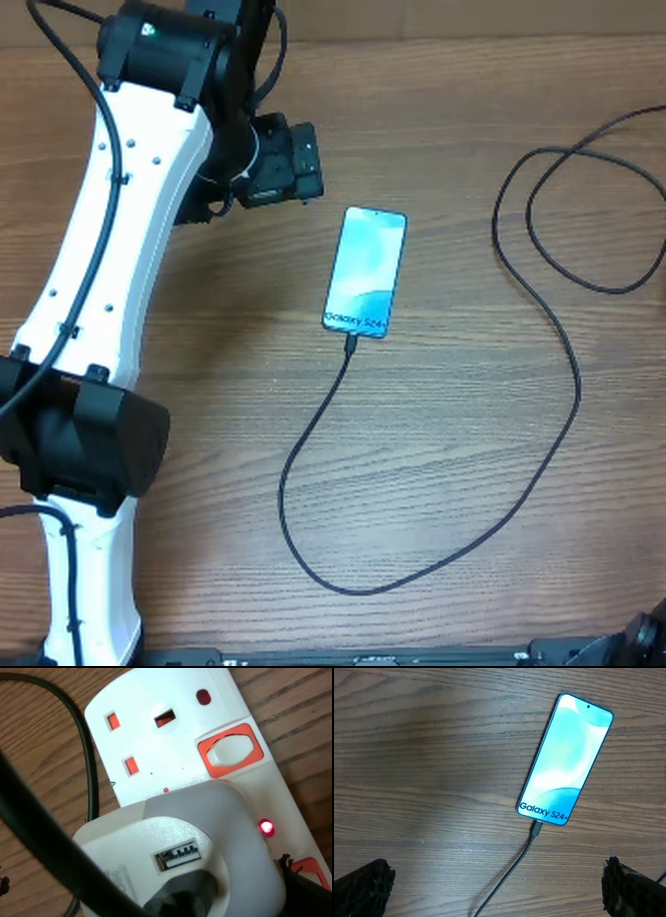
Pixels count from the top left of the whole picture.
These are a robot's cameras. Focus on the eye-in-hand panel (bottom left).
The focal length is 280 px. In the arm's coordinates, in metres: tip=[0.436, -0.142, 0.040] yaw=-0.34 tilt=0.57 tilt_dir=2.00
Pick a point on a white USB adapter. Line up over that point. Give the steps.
White USB adapter: at (181, 832)
Spot straight below the gripper: (135, 881)
Gap right in the picture ≈ 0.018 m
Gap up in the picture ≈ 0.020 m
Picture right, in the arm's axes = (cos(yaw), sin(yaw)) = (cos(-0.34), sin(-0.34)) = (0.943, -0.333)
Picture up, in the arm's axes = (-sin(yaw), cos(yaw)) = (0.333, 0.943)
Move = gap right × picture right + gap up × picture up = 0.018 × (0.943, -0.333) + 0.020 × (0.333, 0.943) = (0.024, 0.013) m
Target = tip + move = (0.436, -0.142) + (0.024, 0.013) = (0.460, -0.129) m
Distance to move = √(0.024² + 0.013²) = 0.027 m
Lined up before the move (within 0.02 m)? 0.027 ≥ 0.02, so no
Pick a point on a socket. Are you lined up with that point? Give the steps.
Socket: at (163, 695)
Spot straight below the gripper: (135, 881)
Gap right in the picture ≈ 0.001 m
Gap up in the picture ≈ 0.069 m
Picture right, in the arm's axes = (cos(yaw), sin(yaw)) = (cos(-0.34), sin(-0.34)) = (0.943, -0.333)
Picture up, in the arm's axes = (-sin(yaw), cos(yaw)) = (0.333, 0.943)
Move = gap right × picture right + gap up × picture up = 0.001 × (0.943, -0.333) + 0.069 × (0.333, 0.943) = (0.024, 0.065) m
Target = tip + move = (0.436, -0.142) + (0.024, 0.065) = (0.460, -0.077) m
Distance to move = √(0.024² + 0.065²) = 0.069 m
Lined up (within 0.02 m)? 0.069 ≥ 0.02, so no
